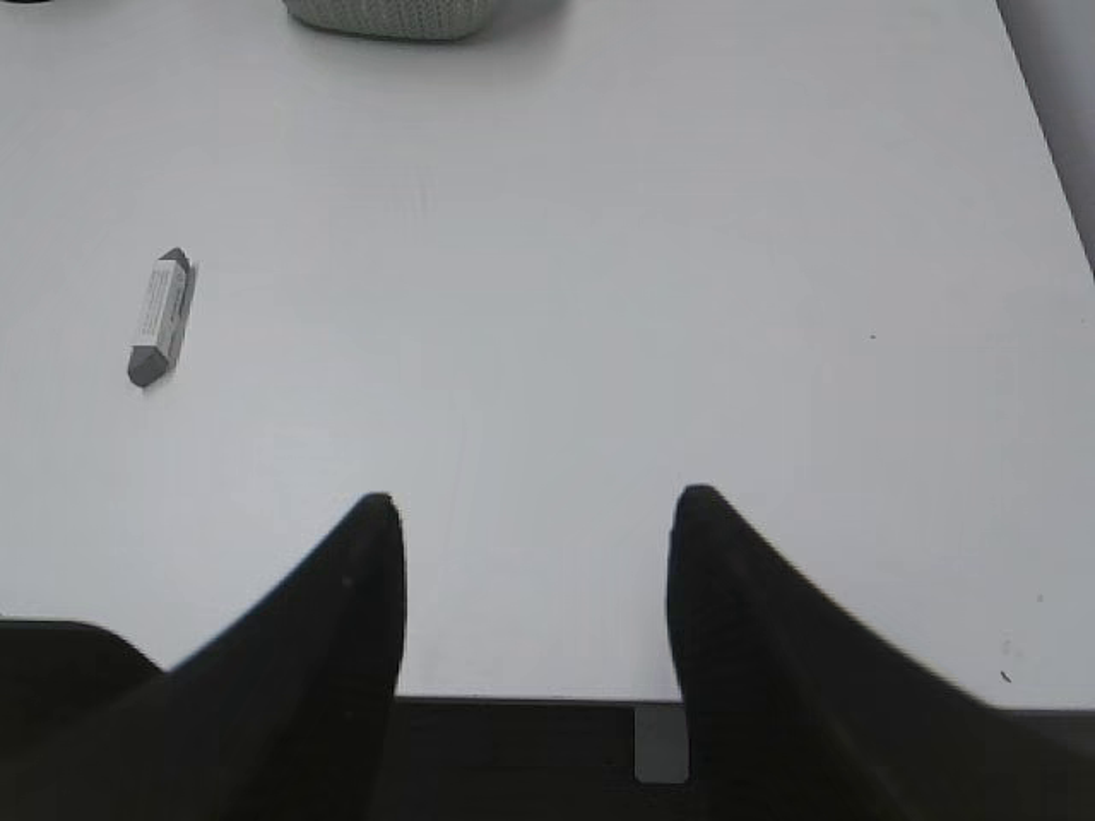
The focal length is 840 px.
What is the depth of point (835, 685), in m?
0.073
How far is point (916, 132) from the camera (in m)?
0.440
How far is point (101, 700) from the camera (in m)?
0.300
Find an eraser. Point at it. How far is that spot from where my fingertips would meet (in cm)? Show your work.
Where the fingertips would meet: pixel (542, 555), depth ≈ 12.1 cm
Eraser: pixel (159, 318), depth ≈ 35.9 cm
Forward = object depth - fingertip depth = 35.9 - 12.1 = 23.8 cm
Right of the fingertips ≈ -16.5 cm
Down from the fingertips ≈ -5.1 cm
Distance = sqrt(forward^2 + right^2 + down^2) = sqrt(23.8^2 + (-16.5)^2 + (-5.1)^2) = 29.4 cm
